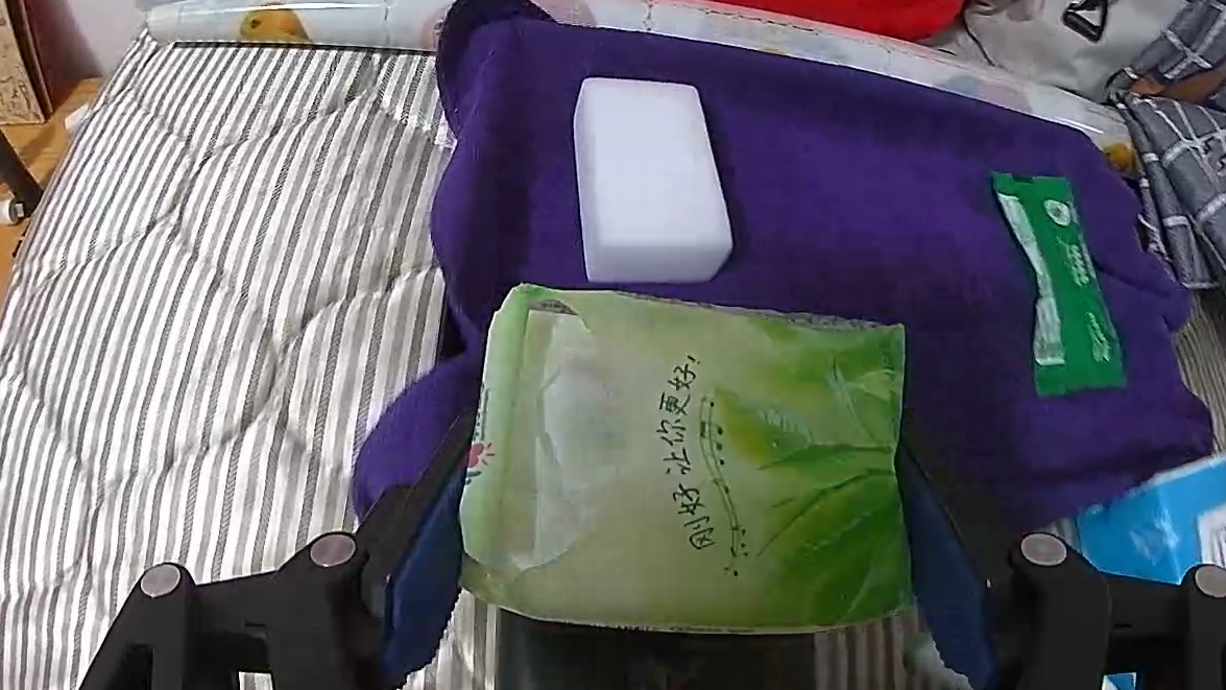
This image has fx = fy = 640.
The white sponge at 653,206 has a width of 2.1 inches.
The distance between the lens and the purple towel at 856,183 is 11.7 inches.
